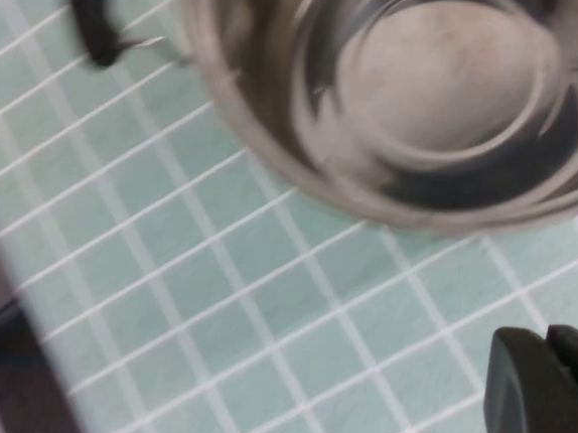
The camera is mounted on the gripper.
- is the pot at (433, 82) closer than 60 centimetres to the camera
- yep
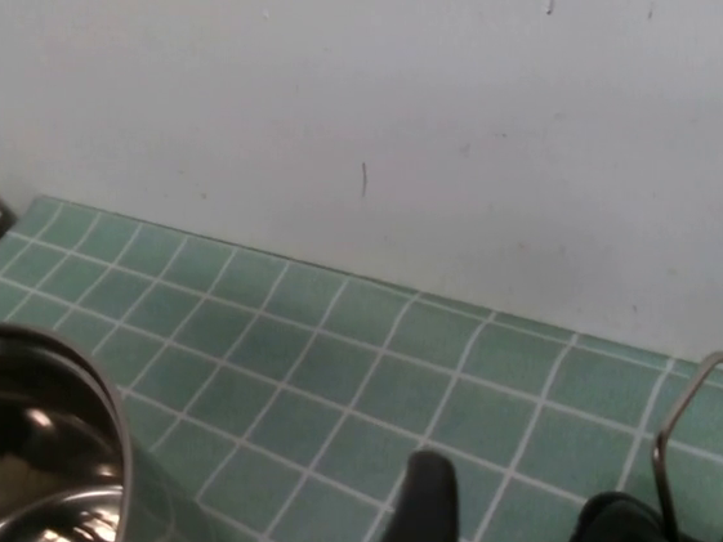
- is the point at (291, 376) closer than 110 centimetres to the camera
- yep
